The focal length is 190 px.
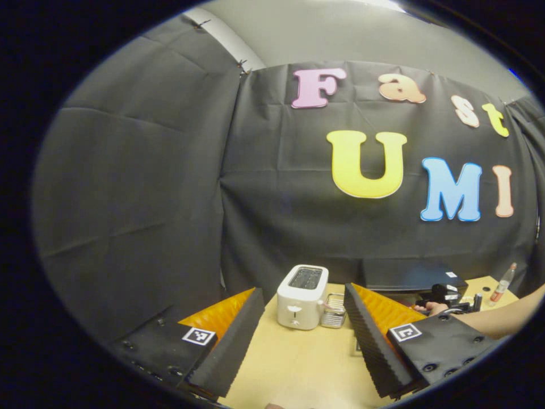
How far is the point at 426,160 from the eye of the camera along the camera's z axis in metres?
0.543

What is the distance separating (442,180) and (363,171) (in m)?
0.383

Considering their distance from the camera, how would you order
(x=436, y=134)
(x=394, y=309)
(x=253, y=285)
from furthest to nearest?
(x=253, y=285) > (x=436, y=134) > (x=394, y=309)

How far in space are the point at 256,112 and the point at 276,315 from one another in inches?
40.18

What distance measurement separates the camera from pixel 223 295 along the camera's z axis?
870mm

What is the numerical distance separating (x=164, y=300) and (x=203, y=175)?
597 mm

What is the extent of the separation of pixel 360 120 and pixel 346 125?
7.1 centimetres

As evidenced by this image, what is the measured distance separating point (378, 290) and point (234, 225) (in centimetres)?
68.9

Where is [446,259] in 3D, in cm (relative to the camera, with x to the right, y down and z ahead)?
(78.1, 28.7, 50.0)

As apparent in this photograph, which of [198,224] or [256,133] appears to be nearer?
[198,224]

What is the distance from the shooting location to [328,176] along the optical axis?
28.12 inches

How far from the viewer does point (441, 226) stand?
52.6cm

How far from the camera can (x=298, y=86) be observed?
74.1cm

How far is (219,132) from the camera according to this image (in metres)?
0.779

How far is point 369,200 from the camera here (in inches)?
25.77

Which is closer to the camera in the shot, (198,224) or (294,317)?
(294,317)

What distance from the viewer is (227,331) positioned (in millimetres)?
78

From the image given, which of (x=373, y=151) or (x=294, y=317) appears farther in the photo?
(x=373, y=151)

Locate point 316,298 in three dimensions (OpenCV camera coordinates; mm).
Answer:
(110, 287, 417)

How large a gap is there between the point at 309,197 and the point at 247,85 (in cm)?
80.8

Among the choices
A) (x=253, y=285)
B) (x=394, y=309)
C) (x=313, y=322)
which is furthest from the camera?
(x=253, y=285)

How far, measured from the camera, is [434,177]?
1.753ft

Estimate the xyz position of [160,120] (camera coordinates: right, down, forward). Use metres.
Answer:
(-0.404, -0.326, 0.479)
